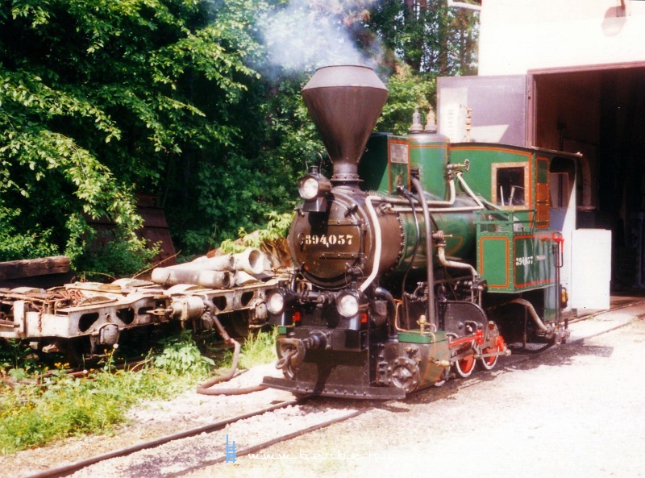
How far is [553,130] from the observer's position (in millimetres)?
16422

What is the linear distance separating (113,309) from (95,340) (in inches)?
13.5

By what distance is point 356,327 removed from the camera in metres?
6.14

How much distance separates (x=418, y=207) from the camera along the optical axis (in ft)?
23.6

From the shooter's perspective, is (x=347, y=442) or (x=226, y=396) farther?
(x=226, y=396)

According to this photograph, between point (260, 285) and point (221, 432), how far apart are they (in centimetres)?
310

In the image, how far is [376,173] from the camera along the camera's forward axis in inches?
293

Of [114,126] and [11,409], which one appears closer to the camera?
[11,409]

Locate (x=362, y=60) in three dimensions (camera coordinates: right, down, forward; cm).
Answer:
(99, -443, 1741)

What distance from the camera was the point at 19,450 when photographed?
531cm

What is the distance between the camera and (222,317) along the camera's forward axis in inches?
362

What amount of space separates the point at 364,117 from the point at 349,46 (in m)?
9.51

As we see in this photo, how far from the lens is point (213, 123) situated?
12734 millimetres

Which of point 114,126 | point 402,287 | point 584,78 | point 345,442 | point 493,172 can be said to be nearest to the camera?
point 345,442

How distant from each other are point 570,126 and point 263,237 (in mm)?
9422

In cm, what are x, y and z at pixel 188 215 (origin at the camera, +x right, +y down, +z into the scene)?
(-257, -45, 1348)

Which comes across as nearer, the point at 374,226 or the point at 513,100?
the point at 374,226

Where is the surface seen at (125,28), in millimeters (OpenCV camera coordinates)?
(-2931, -3129, 10469)

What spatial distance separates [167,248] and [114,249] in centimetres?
212

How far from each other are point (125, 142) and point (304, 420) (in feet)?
20.9

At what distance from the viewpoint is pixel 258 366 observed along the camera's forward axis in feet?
27.9

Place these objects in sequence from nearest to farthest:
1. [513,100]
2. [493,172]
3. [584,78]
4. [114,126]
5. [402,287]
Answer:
[402,287] → [493,172] → [114,126] → [513,100] → [584,78]

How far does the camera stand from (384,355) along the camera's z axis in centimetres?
649
